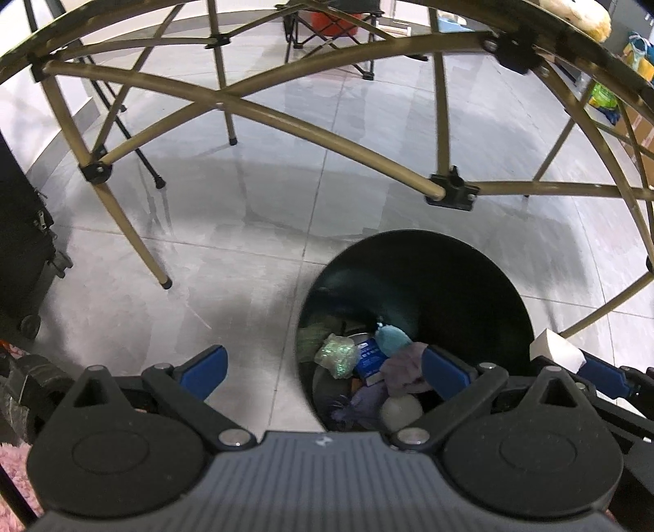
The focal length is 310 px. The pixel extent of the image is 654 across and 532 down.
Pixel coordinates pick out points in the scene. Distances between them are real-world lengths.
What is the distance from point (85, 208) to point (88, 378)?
81.4 centimetres

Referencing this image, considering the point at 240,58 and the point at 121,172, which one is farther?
the point at 240,58

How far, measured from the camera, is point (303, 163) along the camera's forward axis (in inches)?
27.31

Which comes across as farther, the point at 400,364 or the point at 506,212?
the point at 506,212

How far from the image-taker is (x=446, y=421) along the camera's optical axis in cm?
6.5

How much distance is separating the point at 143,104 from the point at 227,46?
0.565 m

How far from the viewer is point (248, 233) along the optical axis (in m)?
0.591

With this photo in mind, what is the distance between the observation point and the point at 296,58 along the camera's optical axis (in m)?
1.017

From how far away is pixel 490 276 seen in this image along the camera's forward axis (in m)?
0.267

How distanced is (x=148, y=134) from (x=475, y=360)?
0.426m

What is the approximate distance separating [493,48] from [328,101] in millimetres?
818

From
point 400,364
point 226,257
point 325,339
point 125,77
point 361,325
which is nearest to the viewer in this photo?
point 125,77

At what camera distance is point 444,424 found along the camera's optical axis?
0.064 m

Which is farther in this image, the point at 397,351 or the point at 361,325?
the point at 361,325

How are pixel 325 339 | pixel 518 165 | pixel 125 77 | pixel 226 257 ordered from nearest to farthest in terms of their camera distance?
pixel 125 77
pixel 325 339
pixel 226 257
pixel 518 165

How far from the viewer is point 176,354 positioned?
0.469 metres

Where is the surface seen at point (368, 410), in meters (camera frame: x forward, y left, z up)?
(0.393, -0.059, -0.190)

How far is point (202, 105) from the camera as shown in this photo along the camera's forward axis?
20.2 centimetres

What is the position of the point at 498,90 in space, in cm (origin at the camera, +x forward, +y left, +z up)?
(104.1, -78.6, 83.7)

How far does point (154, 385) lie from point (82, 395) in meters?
0.025

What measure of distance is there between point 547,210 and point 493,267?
0.654m

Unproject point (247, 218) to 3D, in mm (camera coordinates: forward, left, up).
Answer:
(608, 161, 114)

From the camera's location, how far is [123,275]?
53.3cm
